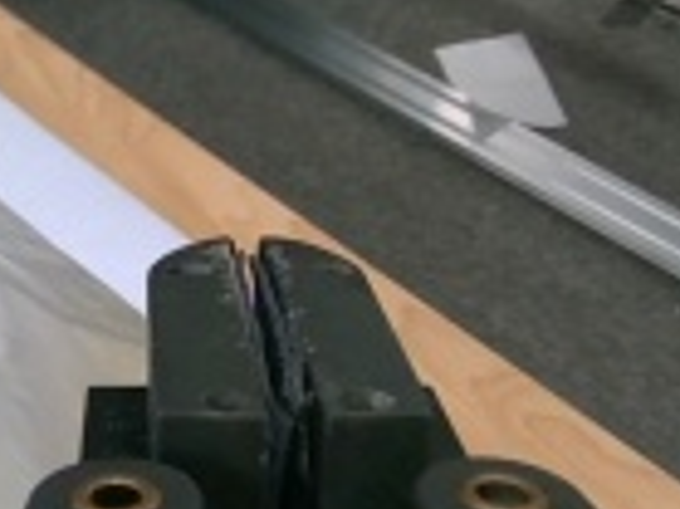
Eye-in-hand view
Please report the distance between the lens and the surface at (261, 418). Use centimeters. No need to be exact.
Somewhere near 8 cm.
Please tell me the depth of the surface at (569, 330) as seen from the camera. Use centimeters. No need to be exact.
Maybe 137 cm.
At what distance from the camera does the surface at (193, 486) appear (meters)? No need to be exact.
0.07 m.
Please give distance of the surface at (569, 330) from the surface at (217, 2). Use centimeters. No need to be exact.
Roughly 77 cm in a straight line.
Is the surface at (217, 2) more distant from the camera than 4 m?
No
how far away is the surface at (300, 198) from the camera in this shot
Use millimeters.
Looks like 1491 mm.
